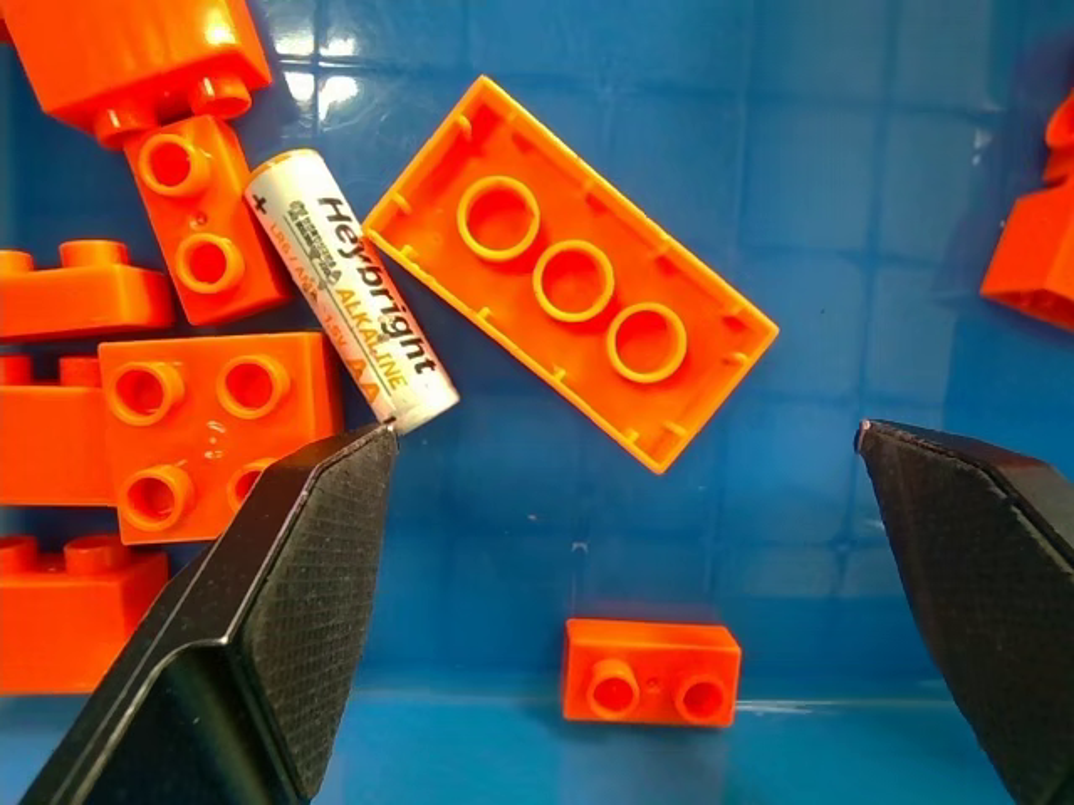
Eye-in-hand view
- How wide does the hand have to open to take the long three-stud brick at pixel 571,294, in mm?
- approx. 32 millimeters
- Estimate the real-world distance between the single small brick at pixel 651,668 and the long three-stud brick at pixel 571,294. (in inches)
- approx. 2.8 inches
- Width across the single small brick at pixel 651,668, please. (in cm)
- approx. 1.8 centimeters
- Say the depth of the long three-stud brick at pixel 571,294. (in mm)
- approx. 115 millimeters
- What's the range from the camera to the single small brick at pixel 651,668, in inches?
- approx. 4.8 inches
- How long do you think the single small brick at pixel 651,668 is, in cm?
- approx. 3.3 centimeters
